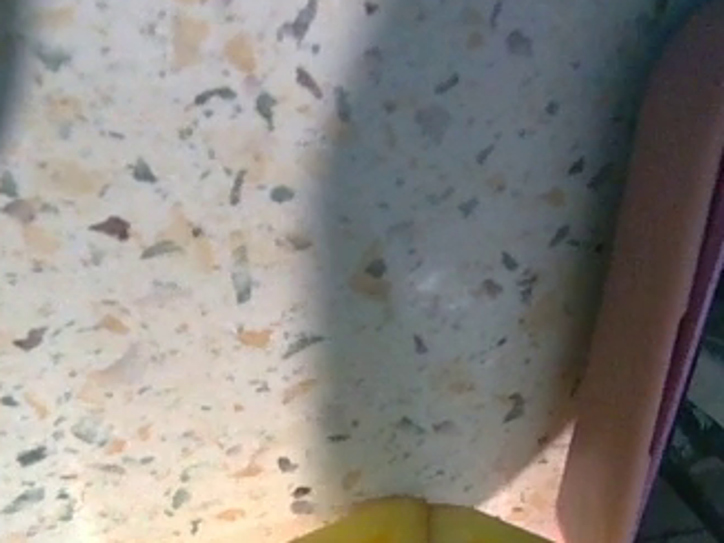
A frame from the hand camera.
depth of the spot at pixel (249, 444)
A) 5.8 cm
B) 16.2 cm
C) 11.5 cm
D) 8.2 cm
D
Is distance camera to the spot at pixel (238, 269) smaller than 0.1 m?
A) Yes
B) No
A
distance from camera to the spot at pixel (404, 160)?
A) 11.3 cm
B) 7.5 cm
B
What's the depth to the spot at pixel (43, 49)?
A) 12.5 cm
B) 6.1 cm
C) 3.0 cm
B
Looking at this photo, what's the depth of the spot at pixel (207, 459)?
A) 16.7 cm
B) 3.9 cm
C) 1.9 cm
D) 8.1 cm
D
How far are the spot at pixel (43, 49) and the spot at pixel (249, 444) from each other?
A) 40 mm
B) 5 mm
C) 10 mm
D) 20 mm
A
